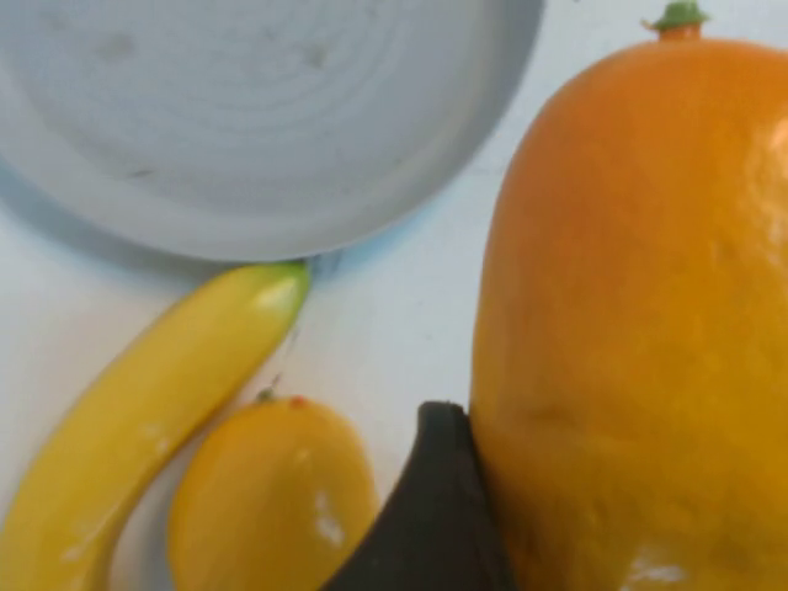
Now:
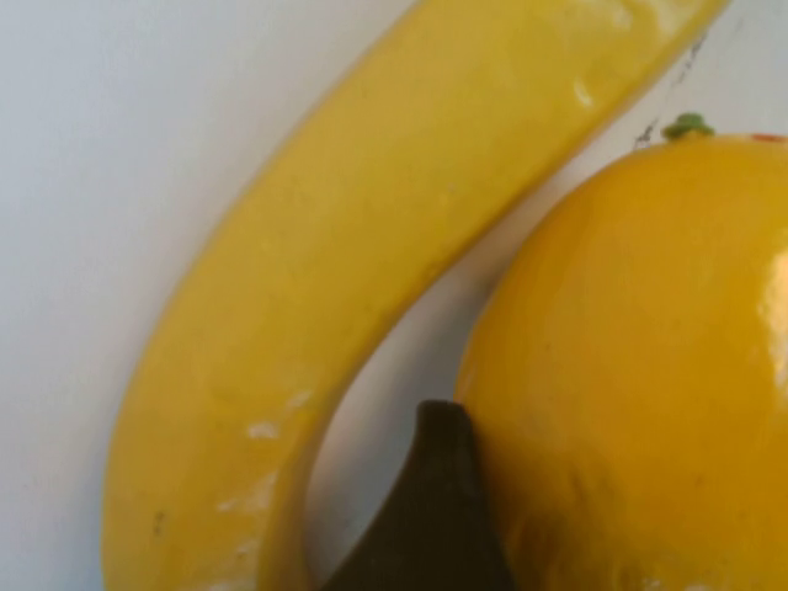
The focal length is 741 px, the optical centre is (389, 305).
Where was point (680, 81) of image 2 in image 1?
[301, 355]
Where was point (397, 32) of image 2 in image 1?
[139, 354]
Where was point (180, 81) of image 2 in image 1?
[25, 360]
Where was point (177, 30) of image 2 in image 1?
[23, 332]
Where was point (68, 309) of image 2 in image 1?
out of view
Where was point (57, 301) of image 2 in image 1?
out of view
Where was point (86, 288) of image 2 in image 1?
out of view
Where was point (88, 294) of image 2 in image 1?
out of view
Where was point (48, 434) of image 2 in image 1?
out of view
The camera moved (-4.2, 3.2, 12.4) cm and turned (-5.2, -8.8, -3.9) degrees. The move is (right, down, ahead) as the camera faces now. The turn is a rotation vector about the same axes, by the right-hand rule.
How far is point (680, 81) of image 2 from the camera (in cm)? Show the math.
Same point in image 1: (301, 355)
Lens distortion: small
With the camera's turn undone = (301, 355) rotated by (5.2, 8.8, 3.9) degrees = (414, 285)
Parallax in x = 414 - 680 = -266 px
Pixels from centre = 414 - 389 = 25 px
Depth = (focal length * move right - pixels from centre * move ahead) / parallax = (741 * (-4.2) - 25 * 12.4) / (-266) = (-3112.2 - 310) / (-266) = -3422.2 / (-266) = 12.9 cm
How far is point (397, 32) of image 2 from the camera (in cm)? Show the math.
Same point in image 1: (139, 354)
Lens distortion: small
With the camera's turn undone = (139, 354) rotated by (5.2, 8.8, 3.9) degrees = (260, 273)
Parallax in y = 273 - 32 = 241 px
Pixels from centre = 273 - 305 = -32 px
Depth = (focal length * move down - pixels from centre * move ahead) / parallax = (741 * 3.2 - (-32) * 12.4) / 241 = (2371.2 - (-396.8)) / 241 = 2768 / 241 = 11.5 cm
